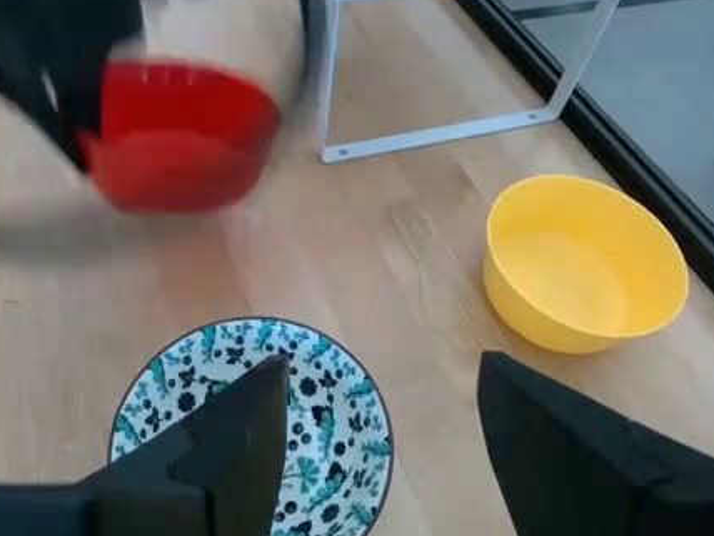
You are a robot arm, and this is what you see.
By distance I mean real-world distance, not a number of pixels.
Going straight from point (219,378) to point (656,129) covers 2022 mm.
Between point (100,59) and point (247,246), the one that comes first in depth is point (100,59).
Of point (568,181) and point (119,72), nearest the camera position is point (119,72).
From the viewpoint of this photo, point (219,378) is 270 mm away.
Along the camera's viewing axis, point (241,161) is 285 mm out.
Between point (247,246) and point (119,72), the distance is 137 mm.
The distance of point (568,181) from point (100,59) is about 281 mm.
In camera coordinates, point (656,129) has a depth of 1897 mm.
